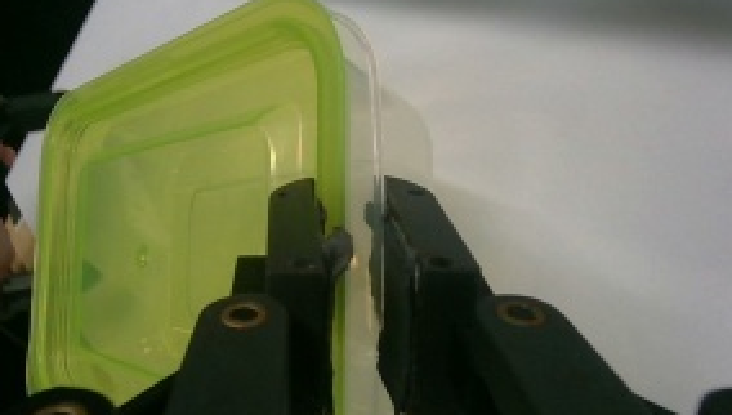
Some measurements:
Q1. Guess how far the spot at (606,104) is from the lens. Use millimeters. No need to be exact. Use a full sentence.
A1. Measured from the camera, the spot at (606,104) is 159 millimeters away.

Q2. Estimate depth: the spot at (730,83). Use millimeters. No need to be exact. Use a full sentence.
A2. The image puts the spot at (730,83) at a depth of 142 millimeters.

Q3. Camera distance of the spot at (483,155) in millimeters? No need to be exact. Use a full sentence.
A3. The spot at (483,155) appears at a camera distance of 177 millimeters.

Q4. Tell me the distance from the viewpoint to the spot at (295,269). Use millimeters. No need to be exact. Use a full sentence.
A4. From the viewpoint of this photo, the spot at (295,269) is 77 millimeters away.

